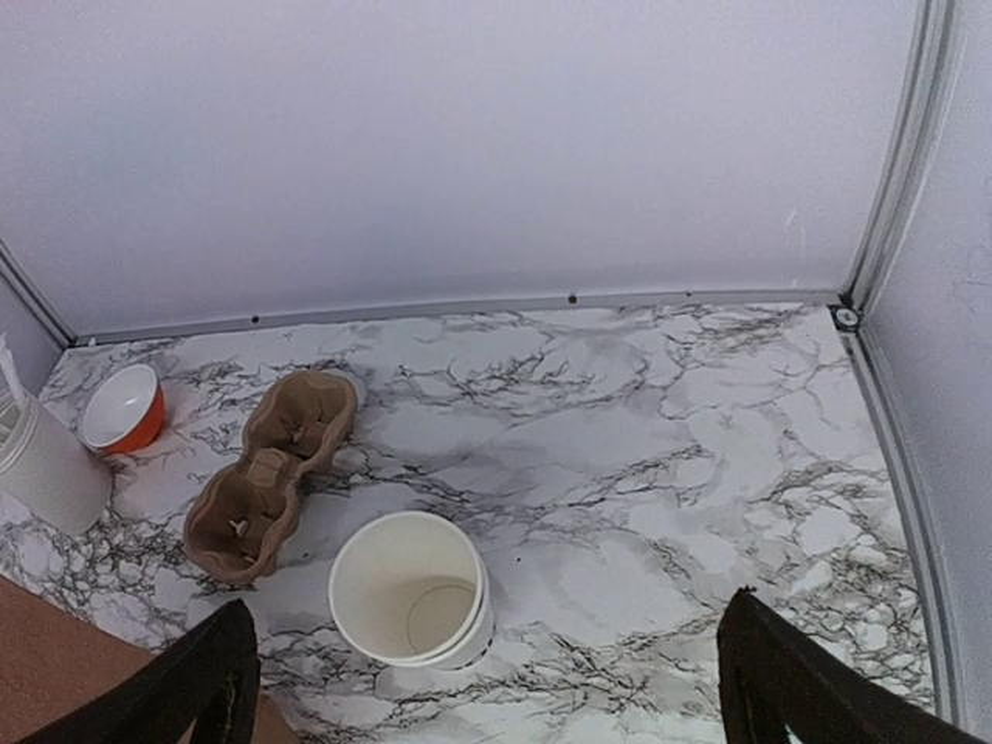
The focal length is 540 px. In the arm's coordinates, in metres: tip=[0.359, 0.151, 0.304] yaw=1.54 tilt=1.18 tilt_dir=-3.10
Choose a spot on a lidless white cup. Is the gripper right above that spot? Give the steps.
Lidless white cup: at (408, 588)
Where the gripper would land: (561, 719)
Error right in the picture: about -0.098 m
Error up in the picture: about 0.093 m
Picture right, in the arm's axes = (cos(yaw), sin(yaw)) = (cos(1.54), sin(1.54)) = (0.031, 1.000)
Picture up, in the arm's axes = (-sin(yaw), cos(yaw)) = (-1.000, 0.031)
Move = error right * picture right + error up * picture up = -0.098 * (0.031, 1.000) + 0.093 * (-1.000, 0.031) = (-0.096, -0.095) m
Goal = tip + move = (0.359, 0.151) + (-0.096, -0.095) = (0.263, 0.056) m
Distance to move = sqrt((-0.096)^2 + (-0.095)^2) = 0.135 m
Lined up (within 0.02 m)? 0.135 >= 0.02, so no
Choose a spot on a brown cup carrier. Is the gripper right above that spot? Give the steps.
Brown cup carrier: at (239, 523)
Where the gripper would land: (561, 719)
Error right in the picture: about -0.279 m
Error up in the picture: about 0.165 m
Picture right, in the arm's axes = (cos(yaw), sin(yaw)) = (cos(1.54), sin(1.54)) = (0.031, 1.000)
Picture up, in the arm's axes = (-sin(yaw), cos(yaw)) = (-1.000, 0.031)
Move = error right * picture right + error up * picture up = -0.279 * (0.031, 1.000) + 0.165 * (-1.000, 0.031) = (-0.174, -0.274) m
Goal = tip + move = (0.359, 0.151) + (-0.174, -0.274) = (0.185, -0.123) m
Distance to move = sqrt((-0.174)^2 + (-0.274)^2) = 0.325 m
Lined up (within 0.02 m)? 0.325 >= 0.02, so no
